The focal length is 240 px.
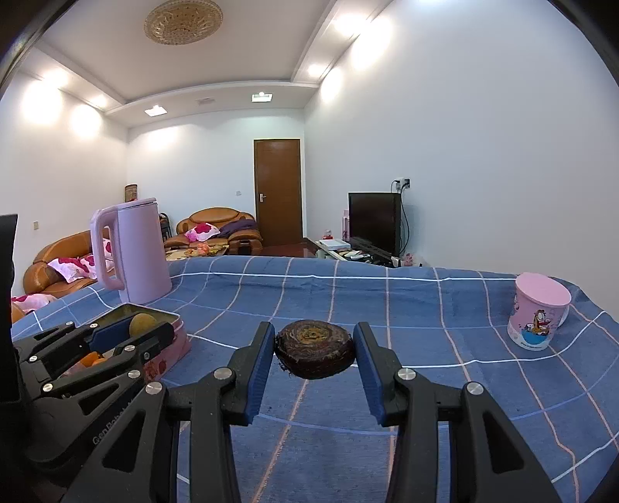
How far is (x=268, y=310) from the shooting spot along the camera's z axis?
15.04 inches

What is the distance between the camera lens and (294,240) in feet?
14.929

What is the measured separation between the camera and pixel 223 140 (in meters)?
3.696

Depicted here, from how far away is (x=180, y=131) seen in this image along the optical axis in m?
3.410

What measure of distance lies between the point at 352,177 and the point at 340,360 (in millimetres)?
2519

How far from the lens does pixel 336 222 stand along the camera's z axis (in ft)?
9.823

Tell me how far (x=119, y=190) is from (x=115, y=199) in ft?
0.830

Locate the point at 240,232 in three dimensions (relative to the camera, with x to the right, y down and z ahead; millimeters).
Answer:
(-1050, -496, 3356)

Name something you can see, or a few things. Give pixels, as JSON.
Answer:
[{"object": "pink cup", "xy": [539, 315]}]

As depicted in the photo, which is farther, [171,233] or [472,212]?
[171,233]

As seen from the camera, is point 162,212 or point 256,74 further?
point 162,212

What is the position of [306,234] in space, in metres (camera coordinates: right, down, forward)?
(-0.114, -0.611, 4.588)

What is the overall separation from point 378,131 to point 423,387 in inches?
84.10

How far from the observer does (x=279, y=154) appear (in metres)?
4.056

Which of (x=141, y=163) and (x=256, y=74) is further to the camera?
(x=141, y=163)

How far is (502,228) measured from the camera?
0.840 metres

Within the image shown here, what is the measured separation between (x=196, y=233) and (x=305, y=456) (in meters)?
3.515

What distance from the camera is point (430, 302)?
340 millimetres
